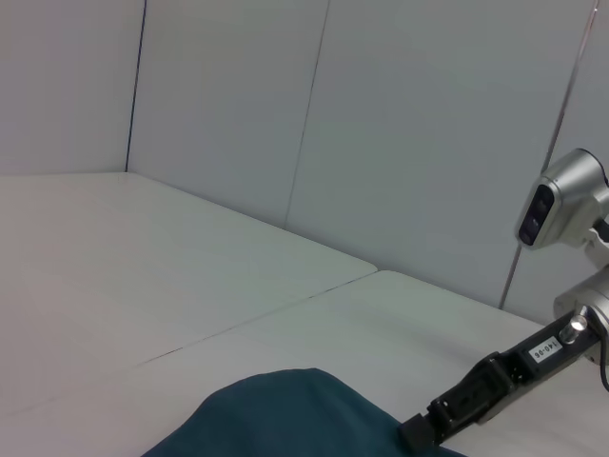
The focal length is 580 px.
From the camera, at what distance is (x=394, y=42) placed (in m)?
0.887

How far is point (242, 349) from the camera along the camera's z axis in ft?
1.809

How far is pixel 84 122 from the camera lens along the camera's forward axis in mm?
1079

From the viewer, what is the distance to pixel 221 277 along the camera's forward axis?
0.726 meters

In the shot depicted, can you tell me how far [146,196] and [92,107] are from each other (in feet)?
0.681

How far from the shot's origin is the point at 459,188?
85.8cm

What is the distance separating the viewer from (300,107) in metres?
0.984

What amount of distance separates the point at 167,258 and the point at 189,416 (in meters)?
0.350

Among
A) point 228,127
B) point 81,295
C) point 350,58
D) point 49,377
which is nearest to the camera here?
point 49,377

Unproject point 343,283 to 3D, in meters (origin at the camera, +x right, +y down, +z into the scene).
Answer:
(0.061, 0.071, 0.801)

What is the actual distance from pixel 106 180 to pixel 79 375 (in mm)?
690

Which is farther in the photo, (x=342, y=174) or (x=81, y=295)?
(x=342, y=174)

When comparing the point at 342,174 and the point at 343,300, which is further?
the point at 342,174

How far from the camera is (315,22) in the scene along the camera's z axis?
951 millimetres

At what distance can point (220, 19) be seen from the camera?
104.5cm

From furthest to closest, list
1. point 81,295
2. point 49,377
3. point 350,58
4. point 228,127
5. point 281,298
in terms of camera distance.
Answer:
point 228,127 → point 350,58 → point 281,298 → point 81,295 → point 49,377

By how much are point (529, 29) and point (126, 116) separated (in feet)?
2.468

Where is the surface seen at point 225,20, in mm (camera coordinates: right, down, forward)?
(-131, -378, 1040)

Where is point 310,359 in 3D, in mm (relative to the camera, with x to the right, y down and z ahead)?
(12, 123, 563)

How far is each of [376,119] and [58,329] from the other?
0.583 meters

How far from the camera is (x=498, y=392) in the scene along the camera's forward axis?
16.87 inches

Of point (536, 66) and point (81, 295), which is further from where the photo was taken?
point (536, 66)

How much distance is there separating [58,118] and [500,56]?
2.419 feet
